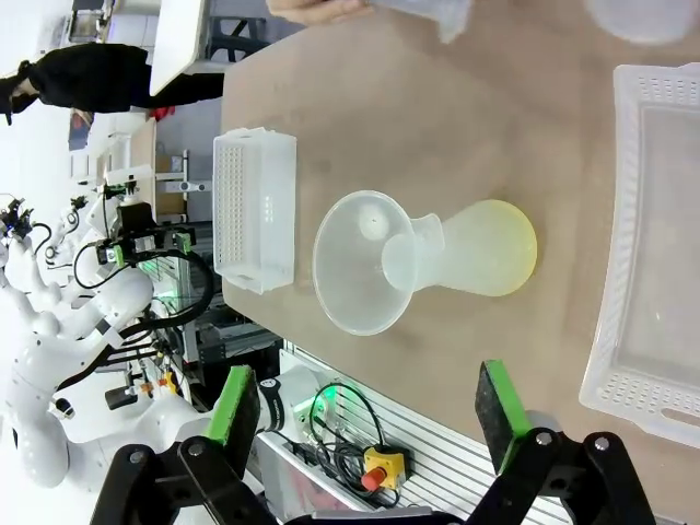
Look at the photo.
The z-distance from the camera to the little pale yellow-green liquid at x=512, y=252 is 36.3 centimeters.
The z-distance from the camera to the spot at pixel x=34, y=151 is 279.9 centimeters.
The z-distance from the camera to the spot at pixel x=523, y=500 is 7.3 centimeters.
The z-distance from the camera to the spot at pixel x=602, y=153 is 32.1 centimeters.
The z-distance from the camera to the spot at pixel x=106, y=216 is 54.1 centimeters.
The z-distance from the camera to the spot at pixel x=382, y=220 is 28.5 centimeters.
